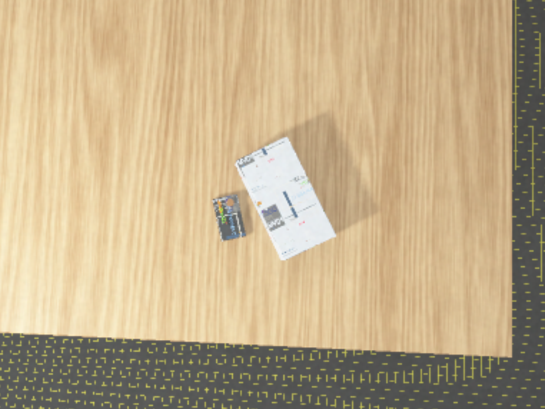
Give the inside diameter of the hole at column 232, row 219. 1.9 centimetres.
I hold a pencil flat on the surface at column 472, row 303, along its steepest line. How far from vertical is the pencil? 90 deg.
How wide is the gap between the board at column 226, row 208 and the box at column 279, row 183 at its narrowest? 1.8 centimetres.
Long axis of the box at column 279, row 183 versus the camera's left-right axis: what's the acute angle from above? 64 deg.
